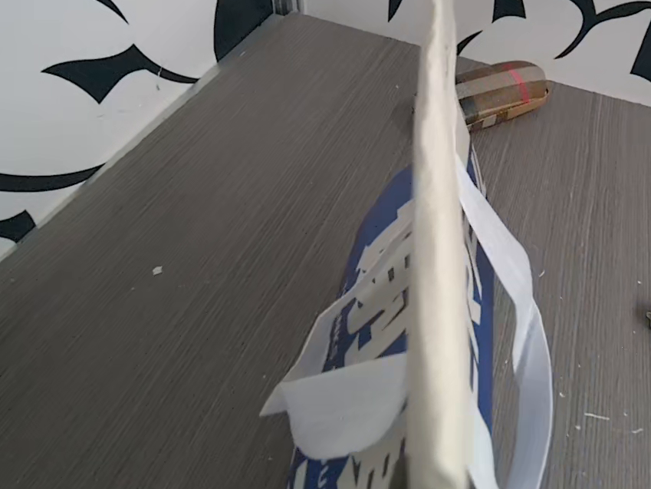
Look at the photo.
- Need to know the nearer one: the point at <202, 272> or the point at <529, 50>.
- The point at <202, 272>
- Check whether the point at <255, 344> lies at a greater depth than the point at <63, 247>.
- No
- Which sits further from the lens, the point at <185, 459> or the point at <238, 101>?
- The point at <238, 101>
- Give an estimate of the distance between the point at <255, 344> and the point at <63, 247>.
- 176 mm
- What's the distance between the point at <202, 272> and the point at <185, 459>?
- 132 mm
